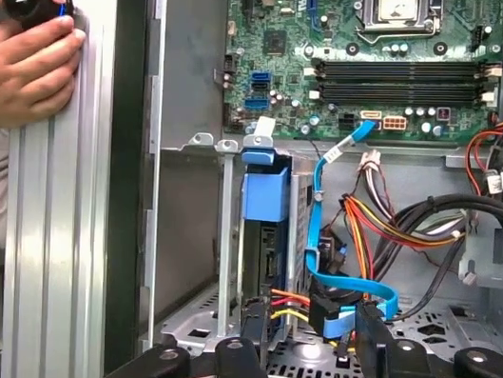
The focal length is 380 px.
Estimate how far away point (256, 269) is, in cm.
22.0
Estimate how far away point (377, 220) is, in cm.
27.8
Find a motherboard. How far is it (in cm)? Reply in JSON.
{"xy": [349, 31], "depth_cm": 34.4}
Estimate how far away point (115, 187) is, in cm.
21.5
